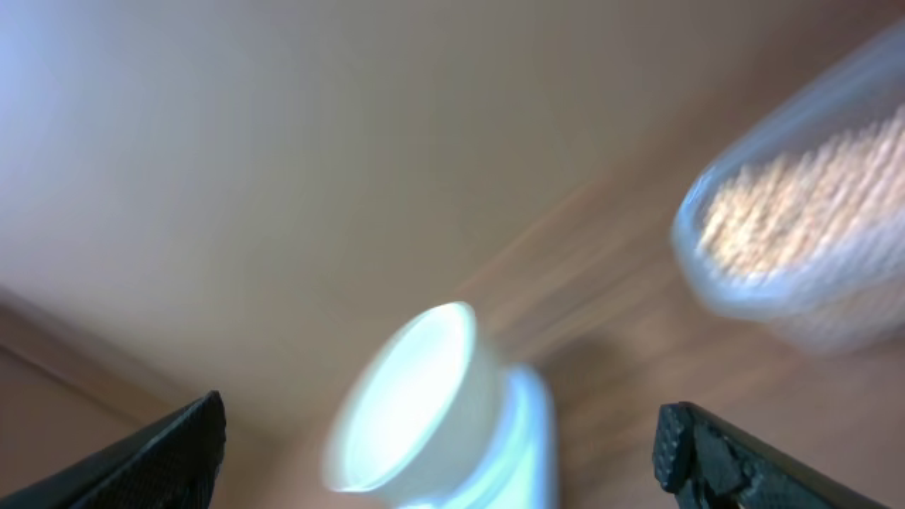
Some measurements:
The left-right offset of the container at pixel column 830, row 301 with respect to the end effector is 17.1 cm right.
In the gripper's forward direction, the gap from the tips to the container at pixel column 830, row 301 measures 10.5 cm.
